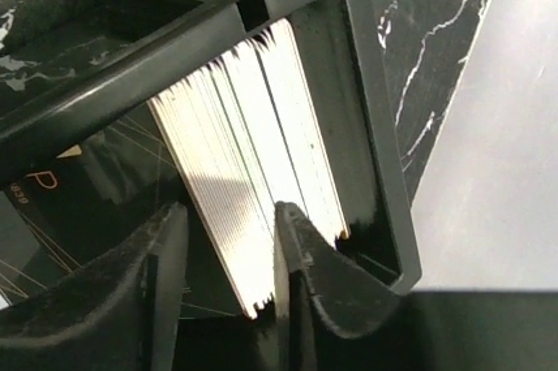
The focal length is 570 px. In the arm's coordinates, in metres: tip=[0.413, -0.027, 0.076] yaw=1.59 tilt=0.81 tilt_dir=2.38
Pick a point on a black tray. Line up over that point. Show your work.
Black tray: at (95, 95)
Where the gripper would land: (122, 149)
Gap right in the image ≈ -0.037 m
Gap up in the image ≈ 0.041 m
Image right, in the arm's axes = (cos(yaw), sin(yaw)) = (cos(1.59), sin(1.59)) = (-0.019, 1.000)
Image up, in the arm's axes = (-sin(yaw), cos(yaw)) = (-1.000, -0.019)
Move = gap right · image right + gap up · image up = -0.037 · (-0.019, 1.000) + 0.041 · (-1.000, -0.019) = (-0.040, -0.038) m
New position = tip + move = (0.413, -0.027) + (-0.040, -0.038) = (0.373, -0.065) m
Distance to move = √((-0.040)² + (-0.038)²) = 0.055 m
Lined up before moving (within 0.02 m)? 0.055 ≥ 0.02, so no
